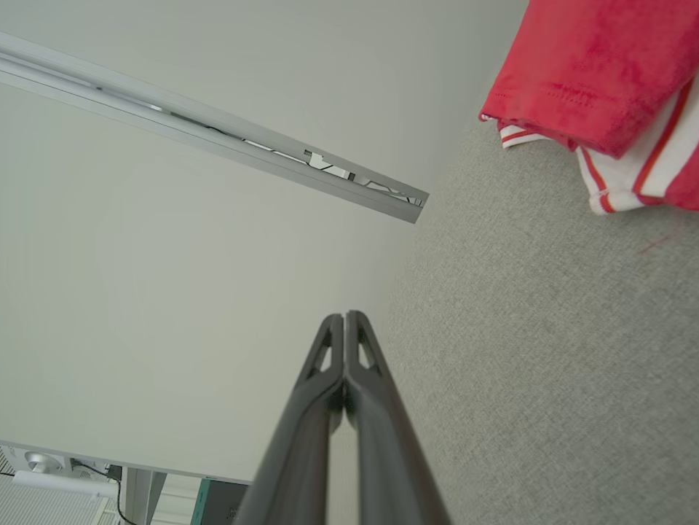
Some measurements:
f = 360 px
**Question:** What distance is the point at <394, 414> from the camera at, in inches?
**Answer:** It's roughly 2.7 inches from the lens.

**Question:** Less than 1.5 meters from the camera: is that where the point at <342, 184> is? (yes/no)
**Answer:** yes

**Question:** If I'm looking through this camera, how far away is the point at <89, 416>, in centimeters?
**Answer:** Looks like 88.9 centimeters.

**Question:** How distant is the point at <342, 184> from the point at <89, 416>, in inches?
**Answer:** roughly 34.7 inches

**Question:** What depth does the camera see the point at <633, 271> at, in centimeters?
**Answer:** 15.1 centimeters or so.

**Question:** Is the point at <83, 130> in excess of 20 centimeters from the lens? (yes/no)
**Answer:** yes

